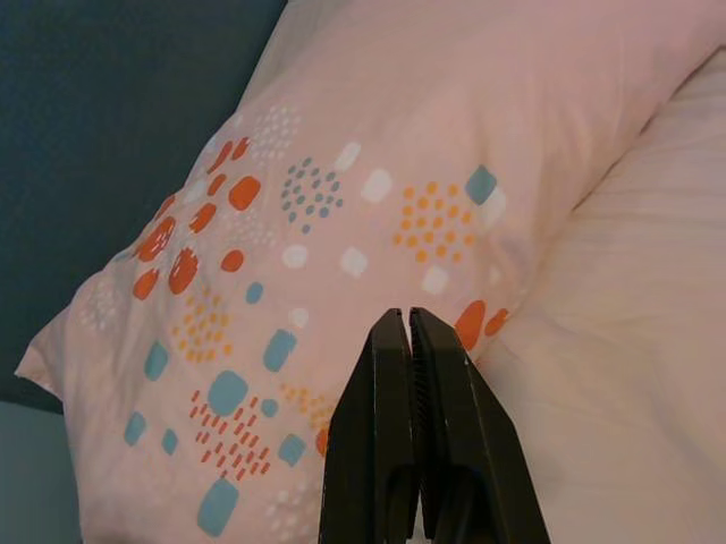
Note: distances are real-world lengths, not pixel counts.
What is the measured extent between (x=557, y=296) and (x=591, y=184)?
8.7cm

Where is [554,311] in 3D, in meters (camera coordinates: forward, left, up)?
(0.341, -0.141, -0.030)

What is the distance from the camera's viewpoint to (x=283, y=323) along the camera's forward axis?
312mm

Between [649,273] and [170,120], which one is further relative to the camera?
[170,120]

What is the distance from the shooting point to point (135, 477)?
32.7 centimetres

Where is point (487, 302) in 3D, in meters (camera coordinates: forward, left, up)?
(0.321, -0.086, -0.022)

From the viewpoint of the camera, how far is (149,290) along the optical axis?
0.375 m

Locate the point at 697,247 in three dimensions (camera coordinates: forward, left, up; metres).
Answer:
(0.316, -0.230, 0.016)

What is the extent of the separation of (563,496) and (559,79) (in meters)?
0.278

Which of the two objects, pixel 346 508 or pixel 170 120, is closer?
pixel 346 508

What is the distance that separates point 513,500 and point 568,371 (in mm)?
289

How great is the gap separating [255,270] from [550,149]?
0.221 m

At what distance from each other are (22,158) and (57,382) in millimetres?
259

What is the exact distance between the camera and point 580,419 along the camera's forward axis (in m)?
0.307

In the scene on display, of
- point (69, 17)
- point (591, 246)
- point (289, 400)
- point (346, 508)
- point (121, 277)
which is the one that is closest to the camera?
point (346, 508)

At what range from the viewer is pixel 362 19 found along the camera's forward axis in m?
0.413

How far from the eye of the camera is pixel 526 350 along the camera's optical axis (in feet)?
1.111

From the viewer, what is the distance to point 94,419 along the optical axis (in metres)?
0.361

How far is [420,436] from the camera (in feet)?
0.266

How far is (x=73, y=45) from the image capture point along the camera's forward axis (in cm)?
53.8

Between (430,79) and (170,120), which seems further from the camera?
(170,120)

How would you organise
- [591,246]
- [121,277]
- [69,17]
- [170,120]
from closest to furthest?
[591,246] → [121,277] → [69,17] → [170,120]

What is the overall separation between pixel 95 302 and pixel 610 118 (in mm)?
450
